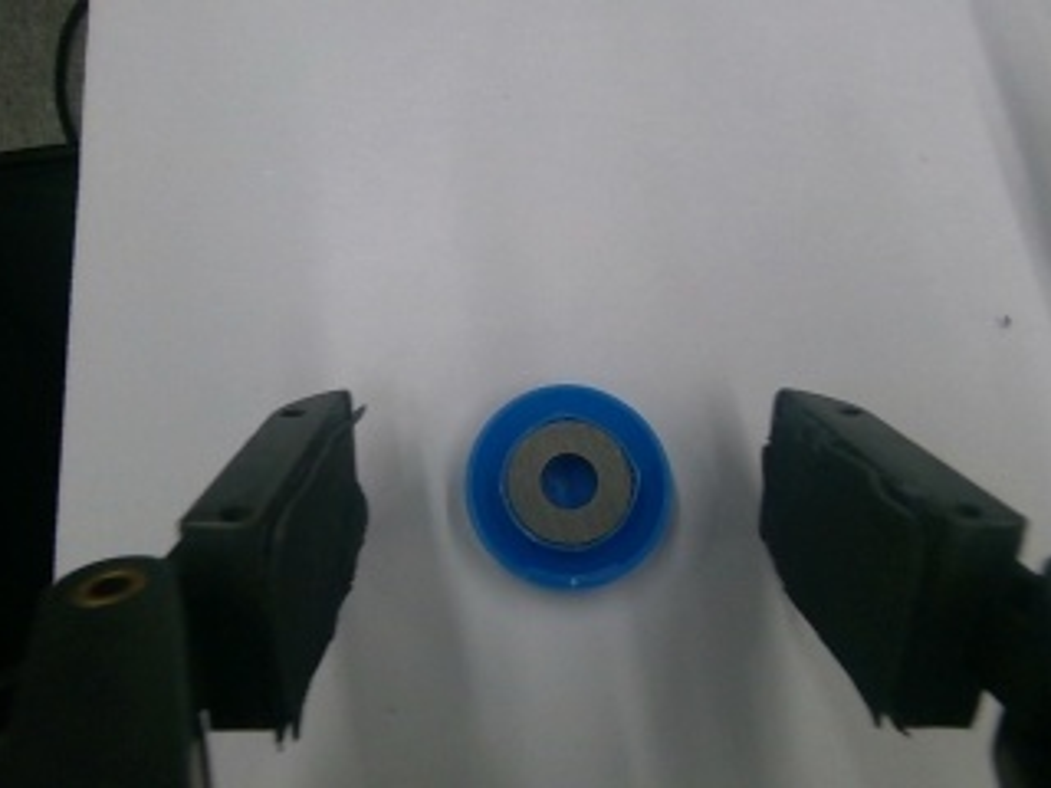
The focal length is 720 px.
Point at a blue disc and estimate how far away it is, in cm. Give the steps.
Pixel: (569, 566)
Endpoints: (536, 393), (600, 583)
Size in the image = sqrt((600 - 536)^2 + (583 - 393)^2) = 200 px
True size ≈ 2.8 cm
Depth = focal length * true size / size in the image = 720 * 2.8 / 200 = 10.1 cm
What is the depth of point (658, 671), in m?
0.10
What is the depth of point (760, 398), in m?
0.11
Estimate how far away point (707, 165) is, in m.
0.12
